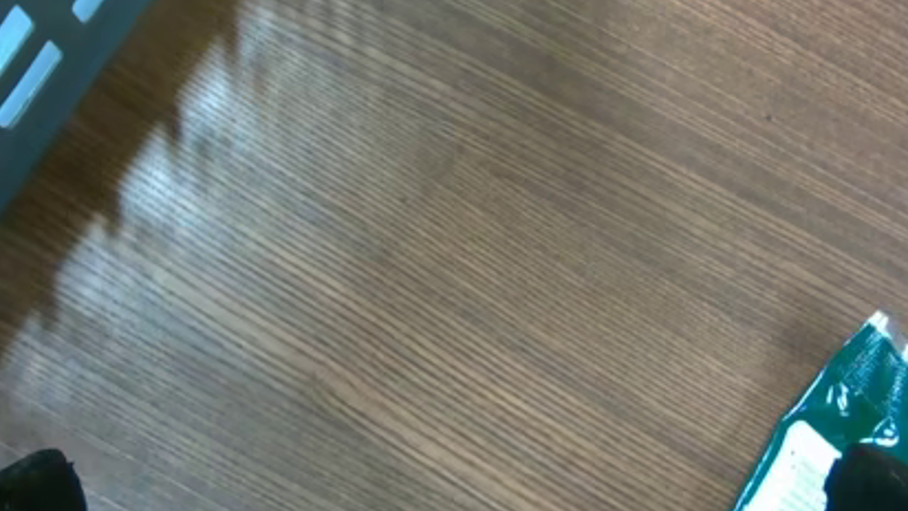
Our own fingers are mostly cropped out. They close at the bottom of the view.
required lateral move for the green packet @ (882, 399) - Right.
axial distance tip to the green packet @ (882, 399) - 12.7 centimeters.
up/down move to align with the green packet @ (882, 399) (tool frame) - 8.8 centimeters down.
